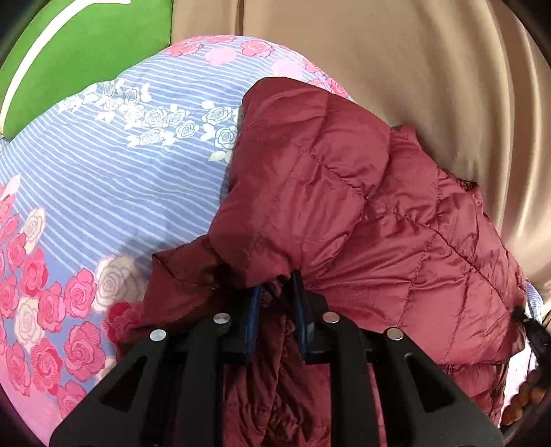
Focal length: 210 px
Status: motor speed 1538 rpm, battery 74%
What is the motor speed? The motor speed is 1538 rpm.
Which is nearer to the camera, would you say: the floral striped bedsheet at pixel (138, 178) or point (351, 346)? Point (351, 346).
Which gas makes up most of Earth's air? Nitrogen makes up most of Earth's air.
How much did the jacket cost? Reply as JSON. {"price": null, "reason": "The price can't be told from the photo."}
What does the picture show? A black gripper is over a maroon puffer jacket lying on a striped, rose-patterned bedsheet, with a beige curtain behind.
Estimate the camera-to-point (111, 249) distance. ~9.6 cm.
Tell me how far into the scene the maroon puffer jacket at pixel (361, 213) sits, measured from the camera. ~13.7 cm.
